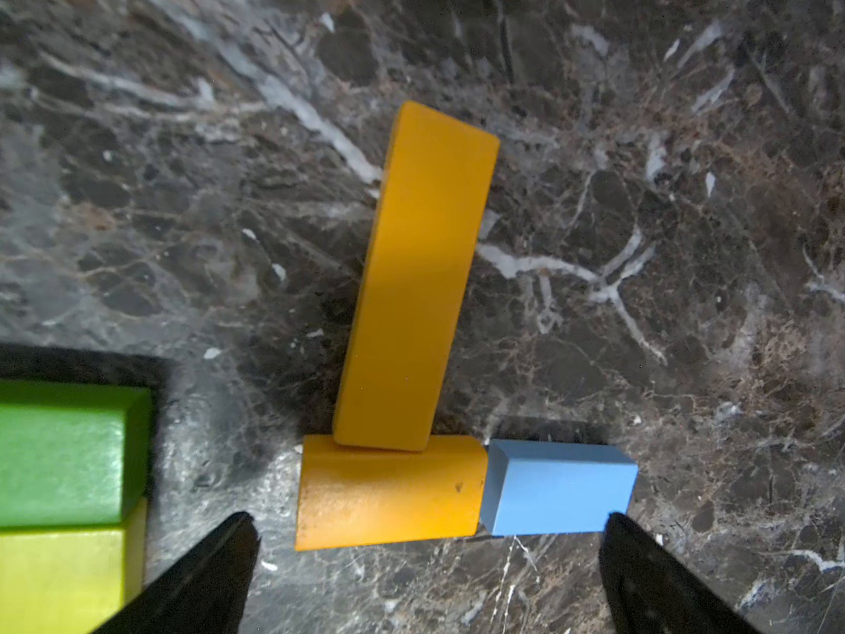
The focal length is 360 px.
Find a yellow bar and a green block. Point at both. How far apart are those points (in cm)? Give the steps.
Yellow bar: pixel (442, 155), depth ≈ 9.7 cm
Green block: pixel (34, 450), depth ≈ 8.3 cm
Offset in the image plane ≈ 12.0 cm
Depth offset = 9.7 - 8.3 = 1.4 cm
Total distance = √(offset in the image plane² + depth offset²) = √(12.0² + 1.4²) = 12.1 cm
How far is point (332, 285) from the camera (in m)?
0.11
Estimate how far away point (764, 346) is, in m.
0.17
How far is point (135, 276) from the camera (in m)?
0.10
